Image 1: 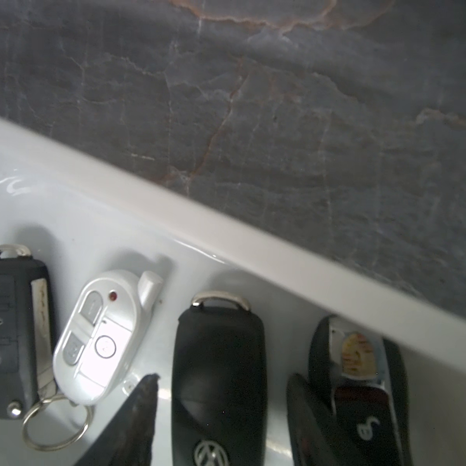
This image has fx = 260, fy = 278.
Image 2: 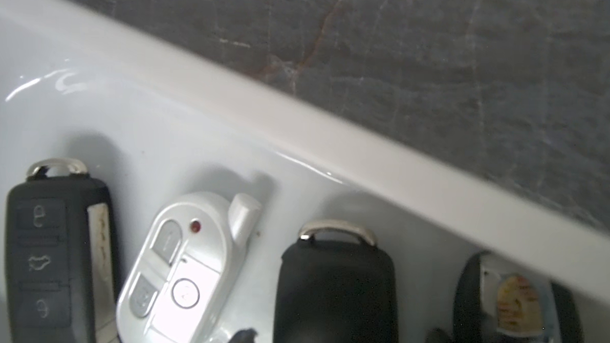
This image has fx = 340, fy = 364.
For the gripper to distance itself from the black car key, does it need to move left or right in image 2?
right
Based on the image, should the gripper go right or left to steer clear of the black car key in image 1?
right
